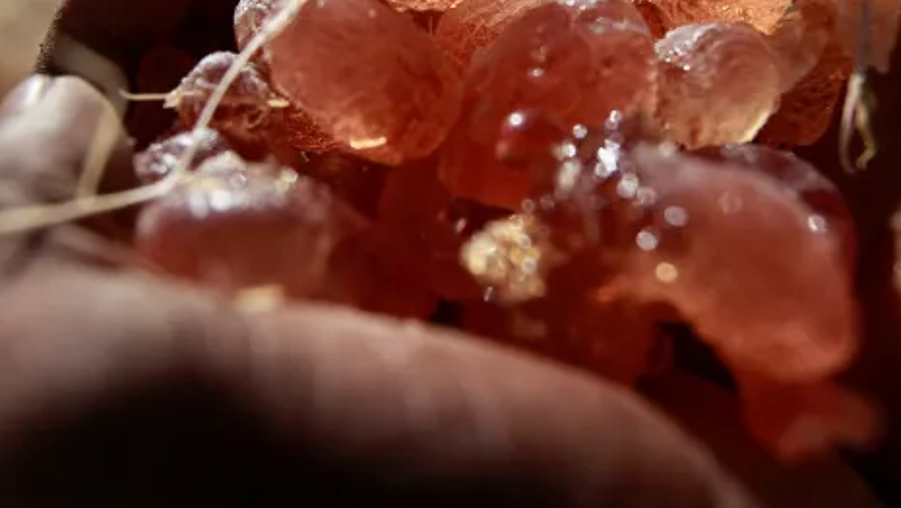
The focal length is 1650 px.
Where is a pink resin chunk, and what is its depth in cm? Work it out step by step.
Pixel: (714, 253)
Edge pixels: (566, 171), (857, 338)
Size in pixels = sqrt((857 - 566)^2 + (338 - 171)^2) = 336 px
True size: about 3.7 cm
Depth = focal length * true size / size in pixels = 1650 * 3.7 / 336 = 18.2 cm
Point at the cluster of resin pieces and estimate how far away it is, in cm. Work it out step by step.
Pixel: (555, 95)
Edge pixels: (171, 101), (886, 66)
Size in pixels = sqrt((886 - 171)^2 + (101 - 66)^2) = 716 px
True size: about 9.2 cm
Depth = focal length * true size / size in pixels = 1650 * 9.2 / 716 = 21.2 cm
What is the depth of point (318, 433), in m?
0.154
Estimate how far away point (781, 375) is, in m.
0.183
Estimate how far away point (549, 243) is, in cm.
18.8
